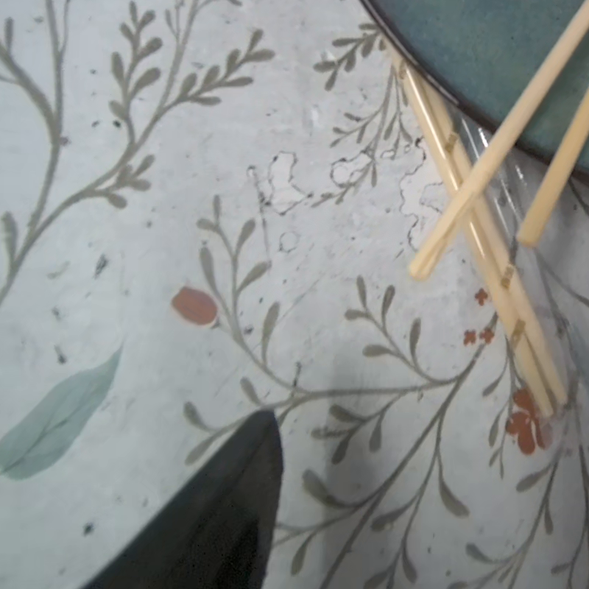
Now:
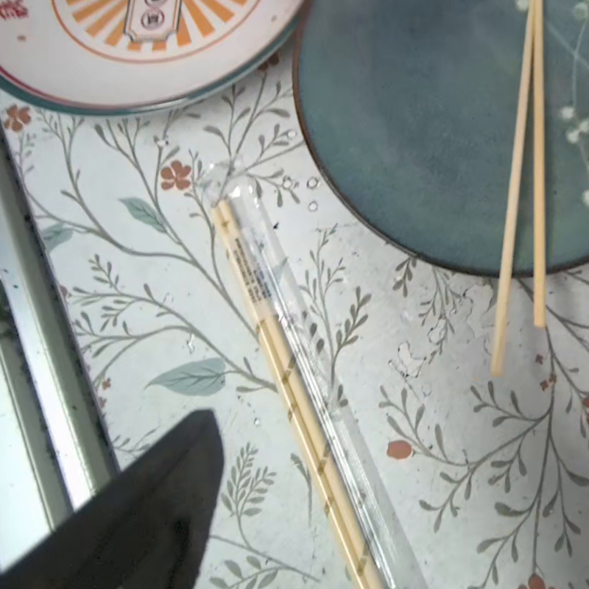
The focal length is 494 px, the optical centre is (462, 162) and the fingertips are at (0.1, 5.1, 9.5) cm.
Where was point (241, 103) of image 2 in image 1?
out of view
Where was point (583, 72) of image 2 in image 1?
out of view
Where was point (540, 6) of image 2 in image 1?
out of view
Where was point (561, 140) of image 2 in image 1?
out of view
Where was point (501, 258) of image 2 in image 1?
[509, 113]
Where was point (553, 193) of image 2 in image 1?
out of view
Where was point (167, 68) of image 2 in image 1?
out of view
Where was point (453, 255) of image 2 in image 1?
[436, 56]
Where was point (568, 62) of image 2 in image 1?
out of view
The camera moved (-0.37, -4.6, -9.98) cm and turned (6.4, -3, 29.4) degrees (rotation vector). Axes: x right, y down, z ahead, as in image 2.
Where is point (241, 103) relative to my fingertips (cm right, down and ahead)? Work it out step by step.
Match in image 1: out of view, so can't triangulate
Estimated depth ≈ 27.1 cm
Right of the camera ≈ -12.2 cm
Down from the camera ≈ -3.0 cm
Offset = (right, down, depth) − fingertips = (-12.2, -3.0, 27.1) − (0.1, 5.1, 9.5) = (-12.3, -8.1, 17.6) cm
Between the fingers? no
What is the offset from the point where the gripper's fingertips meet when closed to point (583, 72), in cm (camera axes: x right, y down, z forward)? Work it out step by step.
Match in image 1: out of view, so can't triangulate
Estimated depth ≈ 28.0 cm
Right of the camera ≈ 6.9 cm
Down from the camera ≈ -4.7 cm
Offset = (right, down, depth) − fingertips = (6.9, -4.7, 28.0) − (0.1, 5.1, 9.5) = (6.8, -9.8, 18.5) cm
Between the fingers? no
